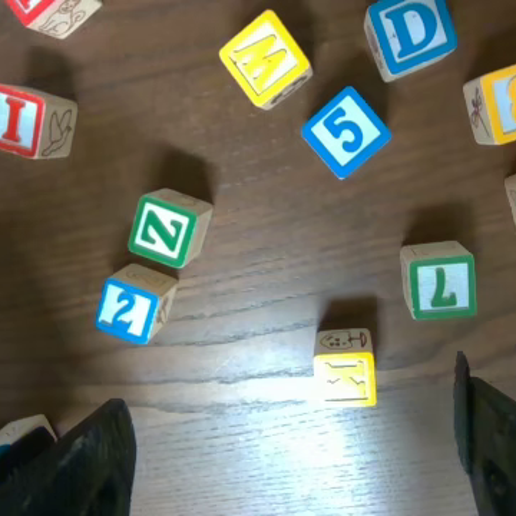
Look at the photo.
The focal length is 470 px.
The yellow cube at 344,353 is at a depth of 0.230 m.
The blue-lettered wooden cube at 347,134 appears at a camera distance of 0.204 m.
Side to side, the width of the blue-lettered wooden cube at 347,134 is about 0.029 m.
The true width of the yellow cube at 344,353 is 0.030 m.
